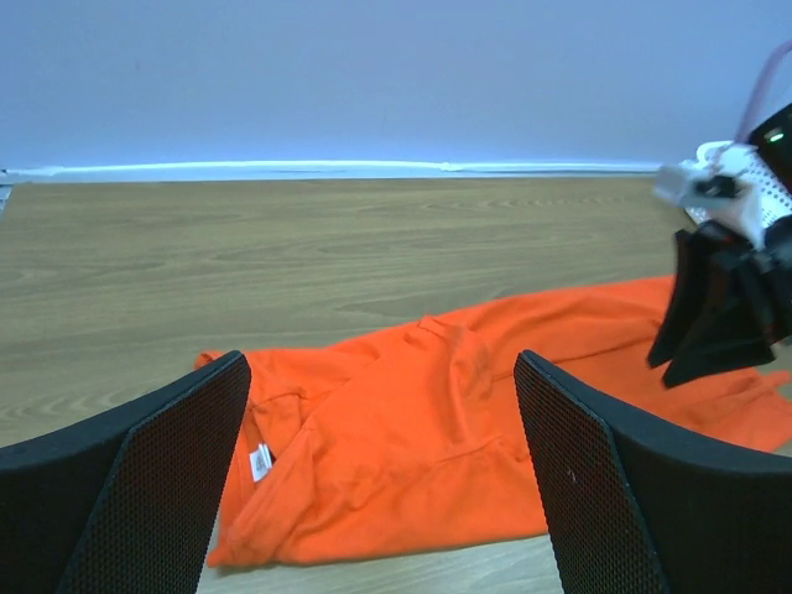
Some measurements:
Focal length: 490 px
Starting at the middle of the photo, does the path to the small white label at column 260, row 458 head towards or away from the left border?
Towards
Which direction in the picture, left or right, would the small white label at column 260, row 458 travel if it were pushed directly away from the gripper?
Left
